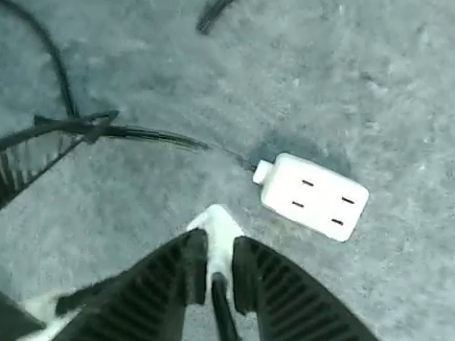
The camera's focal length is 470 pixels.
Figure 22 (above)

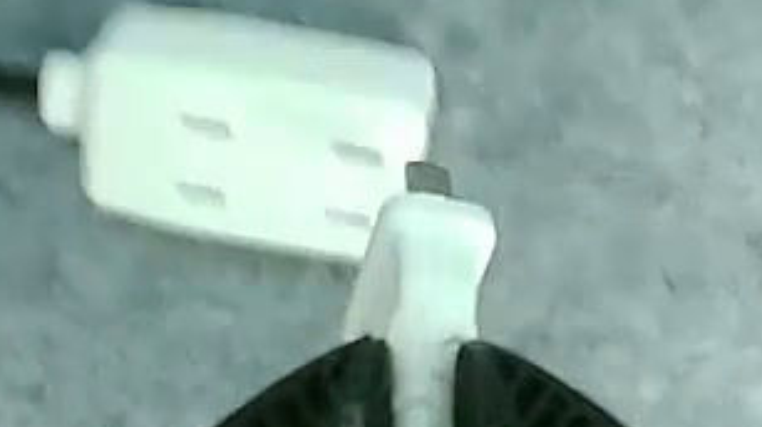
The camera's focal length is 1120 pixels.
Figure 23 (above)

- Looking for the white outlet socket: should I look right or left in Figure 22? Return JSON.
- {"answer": "right"}
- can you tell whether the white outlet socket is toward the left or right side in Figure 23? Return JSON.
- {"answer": "left"}
